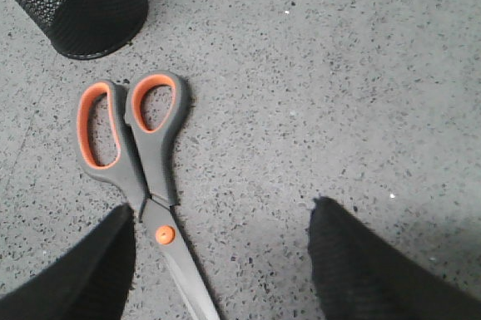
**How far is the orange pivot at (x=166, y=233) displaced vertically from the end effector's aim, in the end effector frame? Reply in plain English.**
Move 0.063 m down.

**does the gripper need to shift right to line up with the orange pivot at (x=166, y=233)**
no

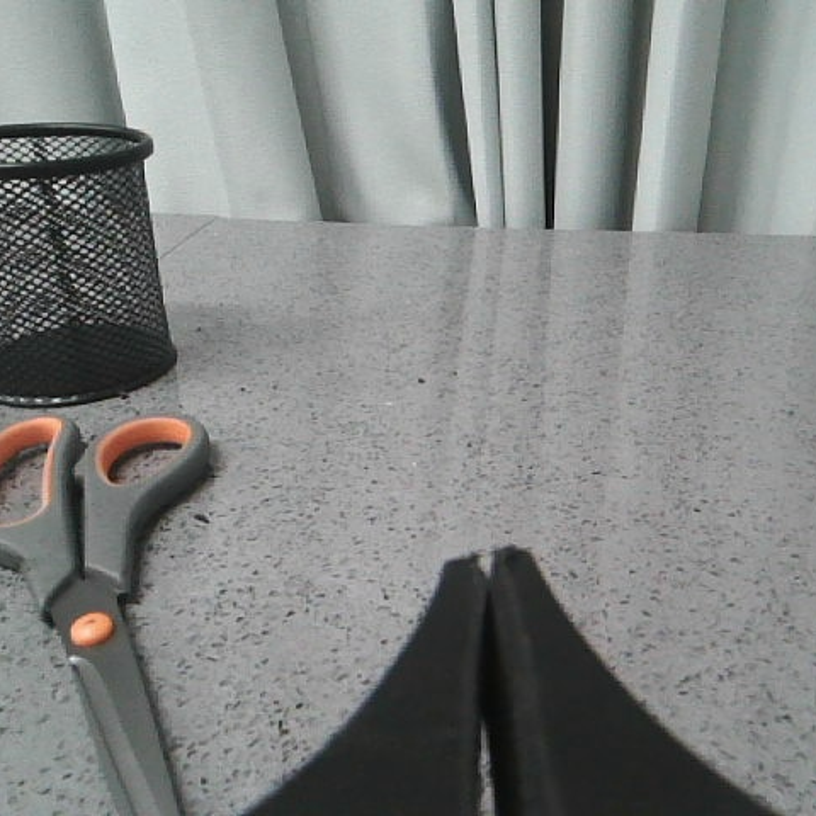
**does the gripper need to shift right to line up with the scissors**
no

